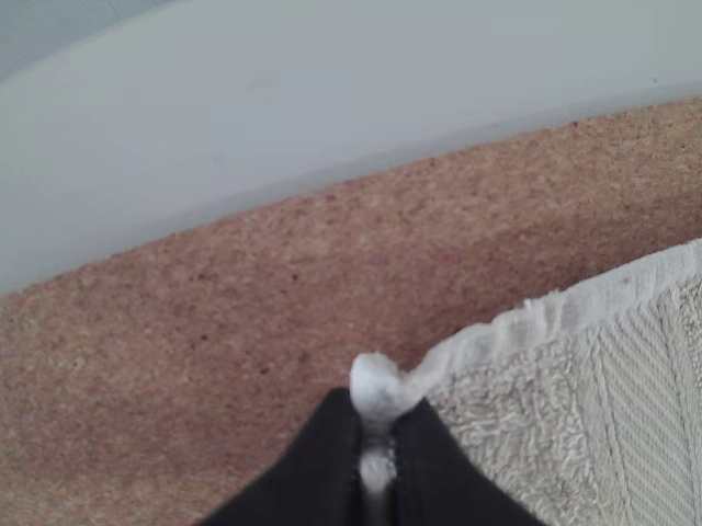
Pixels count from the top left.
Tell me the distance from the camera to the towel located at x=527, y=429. 11.5cm
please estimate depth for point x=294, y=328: 10.4cm
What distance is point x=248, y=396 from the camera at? 10.3cm
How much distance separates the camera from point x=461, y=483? 7.0cm
